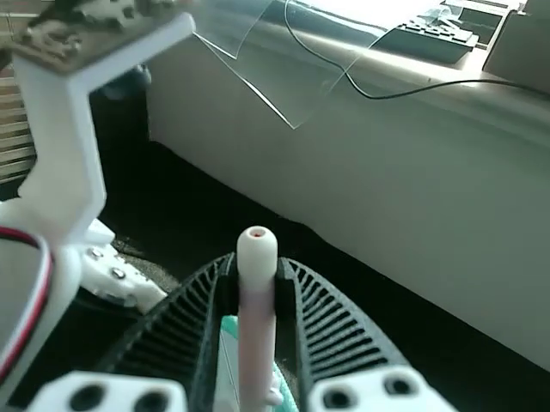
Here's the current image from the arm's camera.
* **longest side of the white cap:** 20 mm
* **the white cap z distance from camera:** 118 mm
* **width of the white cap in scene:** 12 mm
